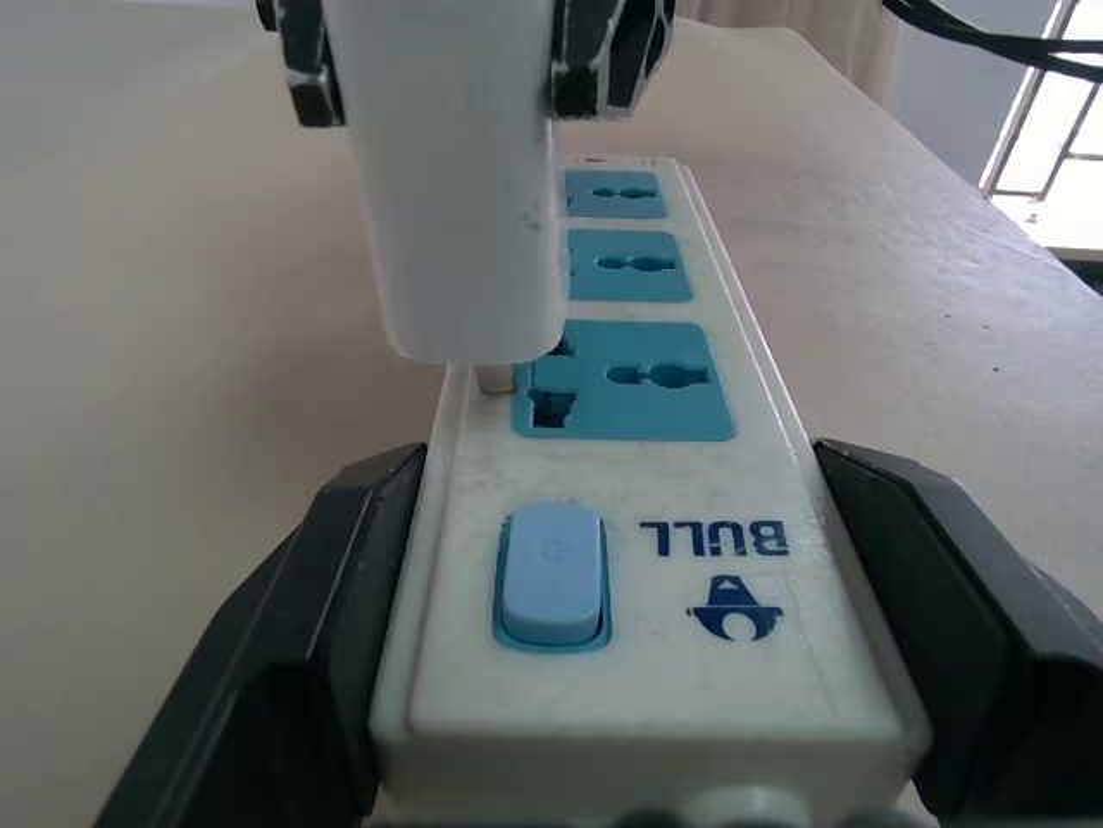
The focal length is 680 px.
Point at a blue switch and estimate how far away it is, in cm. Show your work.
Pixel: (550, 573)
Edges: (495, 577), (609, 577)
Size in the image = 609 − 495 = 114 px
Physical size ≈ 1.3 cm
Distance = focal length × physical size / size in the image = 680 × 1.3 / 114 = 7.8 cm
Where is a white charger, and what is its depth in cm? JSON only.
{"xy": [457, 181], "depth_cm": 6.9}
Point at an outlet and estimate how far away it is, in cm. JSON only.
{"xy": [628, 378], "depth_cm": 11.5}
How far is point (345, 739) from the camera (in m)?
0.06
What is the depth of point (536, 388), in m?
0.11
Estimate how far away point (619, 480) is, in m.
0.09
